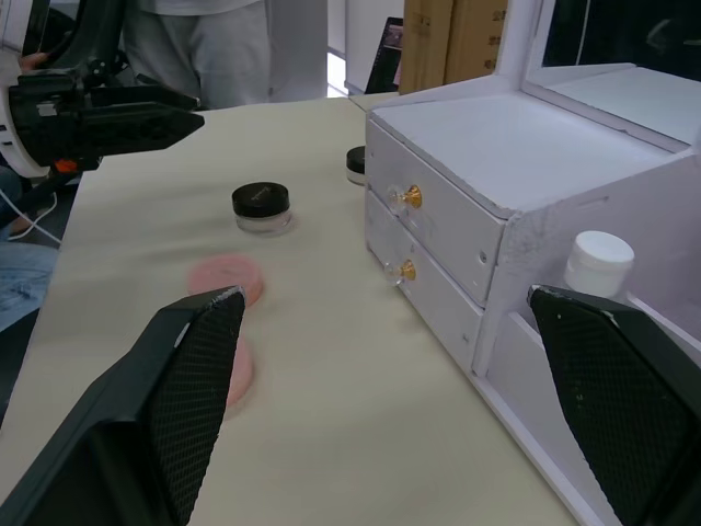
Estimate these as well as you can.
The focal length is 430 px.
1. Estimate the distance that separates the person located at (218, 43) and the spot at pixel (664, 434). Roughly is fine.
It's about 48 inches.
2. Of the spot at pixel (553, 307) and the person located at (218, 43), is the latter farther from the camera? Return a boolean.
True
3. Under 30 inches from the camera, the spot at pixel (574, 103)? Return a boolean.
True
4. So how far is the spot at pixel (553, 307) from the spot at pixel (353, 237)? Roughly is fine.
Looks like 12 inches.
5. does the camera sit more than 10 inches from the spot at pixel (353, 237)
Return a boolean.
True
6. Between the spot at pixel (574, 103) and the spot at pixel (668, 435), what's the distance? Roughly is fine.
Best guess: 11 inches.
